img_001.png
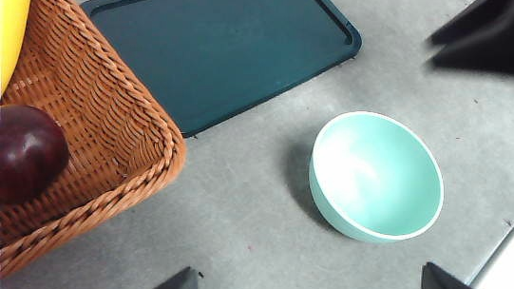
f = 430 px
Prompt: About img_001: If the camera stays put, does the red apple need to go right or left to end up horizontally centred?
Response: right

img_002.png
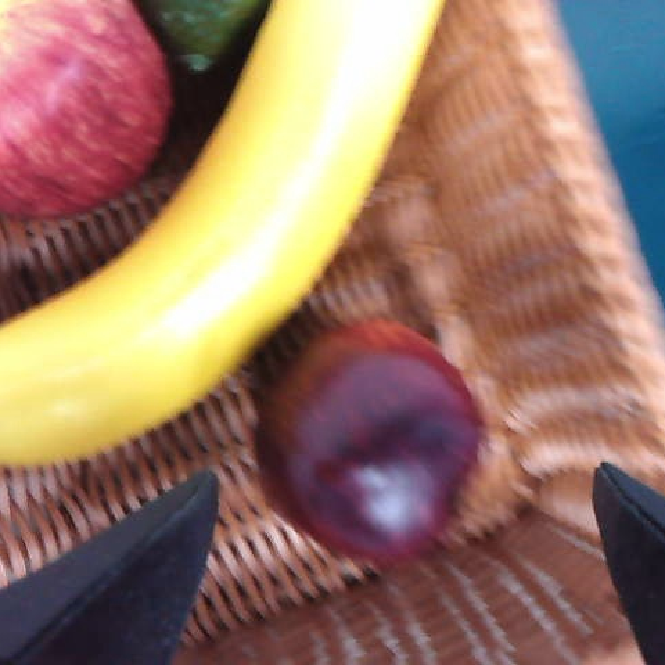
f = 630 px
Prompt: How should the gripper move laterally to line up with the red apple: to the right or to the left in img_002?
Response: left

